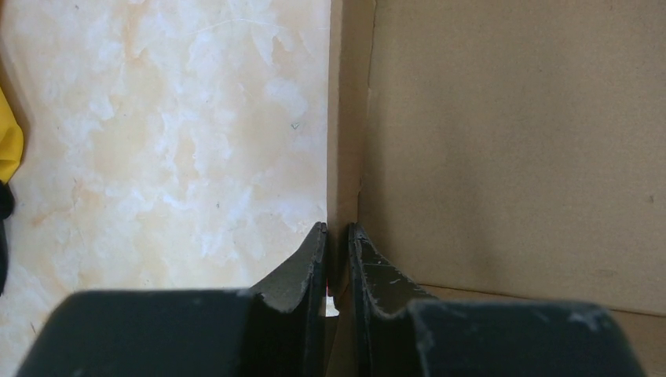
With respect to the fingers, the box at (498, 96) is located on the right.
